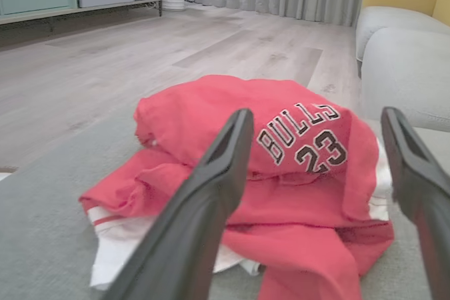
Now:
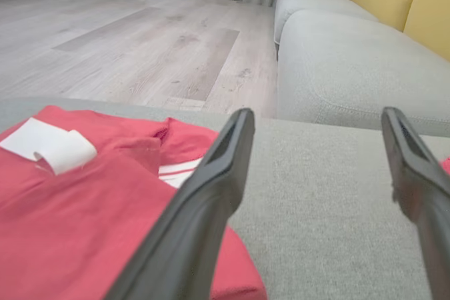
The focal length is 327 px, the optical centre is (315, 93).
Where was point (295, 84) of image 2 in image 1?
[384, 95]
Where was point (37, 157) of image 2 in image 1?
hidden
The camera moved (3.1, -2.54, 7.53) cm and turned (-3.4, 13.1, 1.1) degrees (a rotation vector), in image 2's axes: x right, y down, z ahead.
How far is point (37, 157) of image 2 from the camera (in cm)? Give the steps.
Match in image 1: hidden, so can't triangulate
Depth by eye ≈ 18.5 cm
